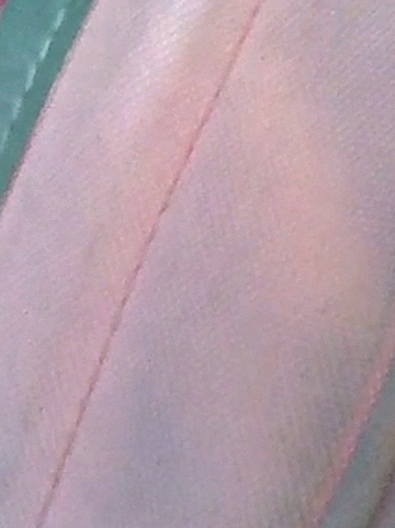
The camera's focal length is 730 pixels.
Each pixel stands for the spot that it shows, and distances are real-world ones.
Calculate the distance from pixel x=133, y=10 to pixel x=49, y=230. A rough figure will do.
roughly 3cm

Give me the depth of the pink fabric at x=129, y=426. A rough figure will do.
The depth is 8cm.

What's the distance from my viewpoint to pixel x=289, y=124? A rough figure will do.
Around 9cm.

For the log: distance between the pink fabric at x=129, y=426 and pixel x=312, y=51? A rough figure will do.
I get 5cm.

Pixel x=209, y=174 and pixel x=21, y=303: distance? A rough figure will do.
Straight line: 3cm.

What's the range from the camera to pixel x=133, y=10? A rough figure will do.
I'd say 10cm.

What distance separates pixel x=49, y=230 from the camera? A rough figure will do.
About 9cm.

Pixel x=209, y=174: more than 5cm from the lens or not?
yes

